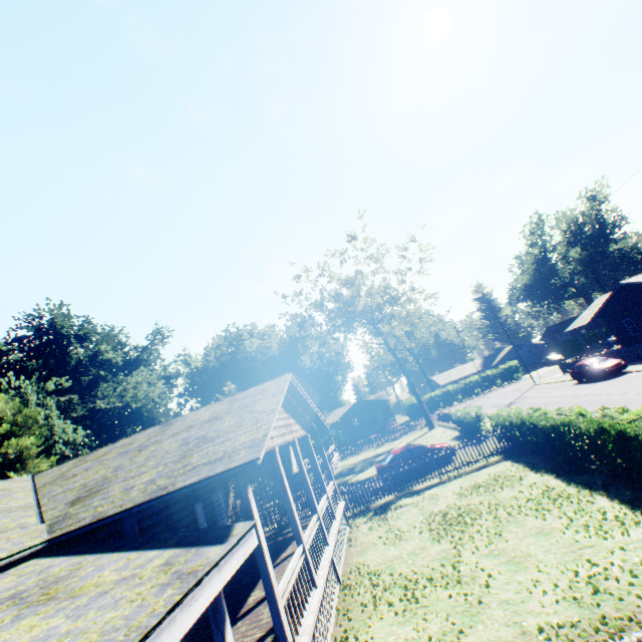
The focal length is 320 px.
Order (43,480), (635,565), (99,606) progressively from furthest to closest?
(43,480), (635,565), (99,606)

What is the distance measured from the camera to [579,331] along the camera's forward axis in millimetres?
67125

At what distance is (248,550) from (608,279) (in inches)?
3574

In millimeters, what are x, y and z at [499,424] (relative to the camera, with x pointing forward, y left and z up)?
(17688, -9811, -5721)

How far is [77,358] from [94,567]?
46.1m

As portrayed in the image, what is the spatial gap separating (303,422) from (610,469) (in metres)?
10.7

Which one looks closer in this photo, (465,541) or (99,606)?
(99,606)

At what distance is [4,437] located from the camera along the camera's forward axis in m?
24.5

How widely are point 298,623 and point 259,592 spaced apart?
9.32ft

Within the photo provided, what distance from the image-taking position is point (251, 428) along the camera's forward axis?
7.54 m

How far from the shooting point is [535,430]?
44.7ft

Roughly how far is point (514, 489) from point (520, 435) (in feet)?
14.5

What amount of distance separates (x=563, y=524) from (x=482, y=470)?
23.3 ft

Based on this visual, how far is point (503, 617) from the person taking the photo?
6301mm

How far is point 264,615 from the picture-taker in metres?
7.73

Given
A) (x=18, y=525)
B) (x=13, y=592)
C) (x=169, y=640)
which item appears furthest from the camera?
(x=18, y=525)

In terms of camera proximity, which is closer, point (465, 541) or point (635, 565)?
point (635, 565)

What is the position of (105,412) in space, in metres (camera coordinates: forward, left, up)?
(36.03, 24.15, -10.30)

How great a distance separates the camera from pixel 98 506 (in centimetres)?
661

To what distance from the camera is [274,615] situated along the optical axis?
572cm

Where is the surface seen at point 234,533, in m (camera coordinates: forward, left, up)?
(5.32, 1.44, -3.52)

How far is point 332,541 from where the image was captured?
415 inches

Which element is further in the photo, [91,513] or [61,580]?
[91,513]
